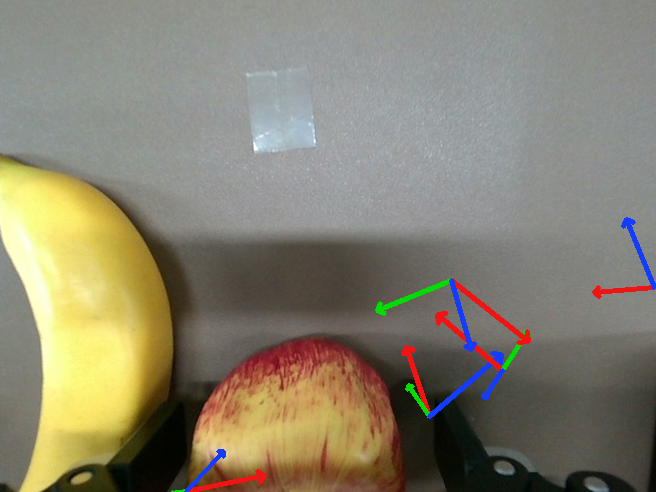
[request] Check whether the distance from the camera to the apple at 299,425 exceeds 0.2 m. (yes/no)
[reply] No
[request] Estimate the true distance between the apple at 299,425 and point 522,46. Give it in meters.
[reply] 0.151 m
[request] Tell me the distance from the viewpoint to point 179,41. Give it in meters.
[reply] 0.156 m
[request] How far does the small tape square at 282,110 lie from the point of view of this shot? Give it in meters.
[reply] 0.158 m
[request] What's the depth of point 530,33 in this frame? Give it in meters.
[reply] 0.154 m
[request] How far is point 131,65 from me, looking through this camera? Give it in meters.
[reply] 0.157 m
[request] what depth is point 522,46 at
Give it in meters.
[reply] 0.154 m
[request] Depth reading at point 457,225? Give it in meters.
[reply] 0.161 m
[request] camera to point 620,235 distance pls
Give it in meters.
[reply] 0.160 m
